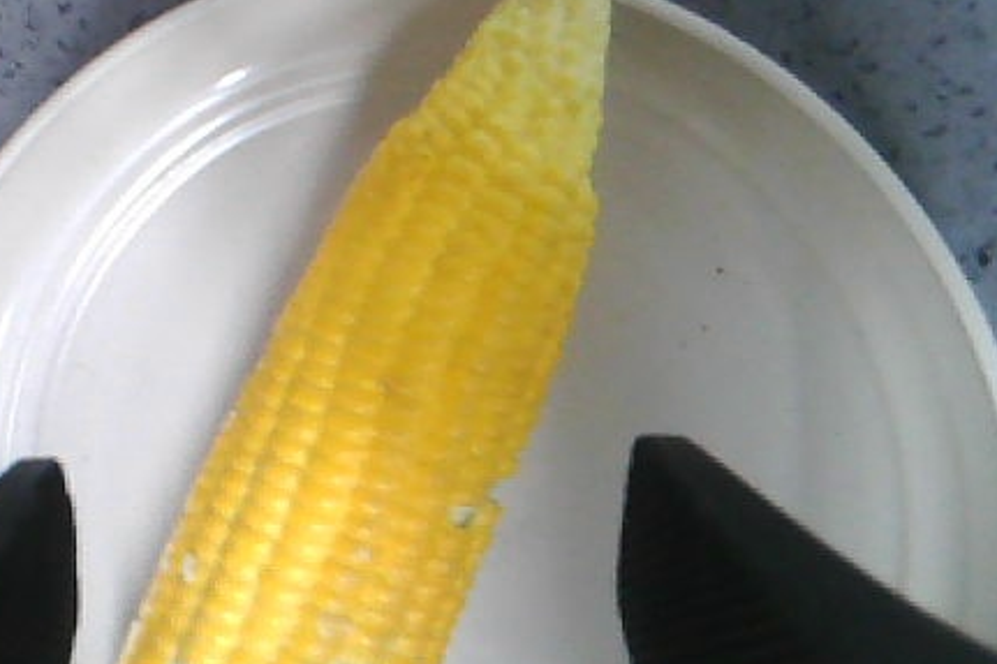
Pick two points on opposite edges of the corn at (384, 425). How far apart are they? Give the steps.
Real span ≈ 4.3 cm
Endpoints: (254, 369), (503, 477)
Span in pixels = sqrt((503 - 254)^2 + (477 - 369)^2) = 271 px
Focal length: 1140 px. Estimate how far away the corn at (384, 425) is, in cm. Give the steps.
Depth = focal length * real span / span in pixels = 1140 * 4.3 / 271 = 18.1 cm
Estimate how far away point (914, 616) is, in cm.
8.5
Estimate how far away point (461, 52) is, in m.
0.187
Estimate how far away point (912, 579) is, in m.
0.183
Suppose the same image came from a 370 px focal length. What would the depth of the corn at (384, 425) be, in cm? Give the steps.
Depth = focal length * real span / span in pixels = 370 * 4.3 / 271 = 5.9 cm
